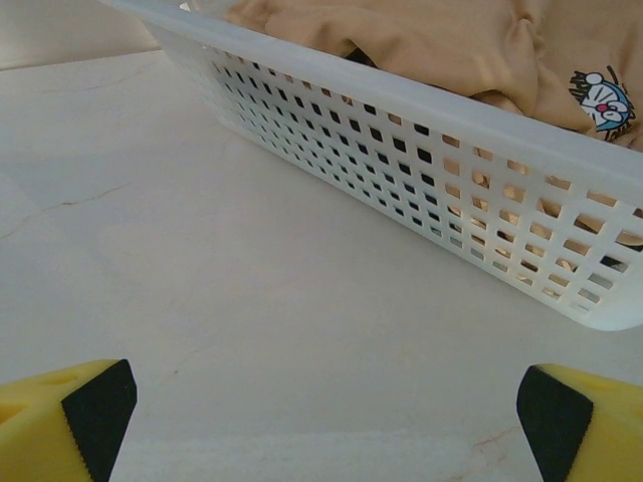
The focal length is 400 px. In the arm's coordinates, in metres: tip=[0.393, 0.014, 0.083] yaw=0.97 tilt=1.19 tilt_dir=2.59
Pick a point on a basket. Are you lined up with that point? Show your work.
Basket: pixel (403, 145)
Spot straight below the gripper: (347, 453)
Gap right in the picture ≈ 0.029 m
Gap up in the picture ≈ 0.084 m
Picture right, in the arm's axes = (cos(yaw), sin(yaw)) = (cos(0.97), sin(0.97)) = (0.565, 0.825)
Picture up, in the arm's axes = (-sin(yaw), cos(yaw)) = (-0.825, 0.565)
Move = gap right × picture right + gap up × picture up = 0.029 × (0.565, 0.825) + 0.084 × (-0.825, 0.565) = (-0.053, 0.071) m
New position = tip + move = (0.393, 0.014) + (-0.053, 0.071) = (0.340, 0.085) m
Length of the move = √((-0.053)² + 0.071²) = 0.089 m
Lined up (within 0.02 m)? 0.089 ≥ 0.02, so no
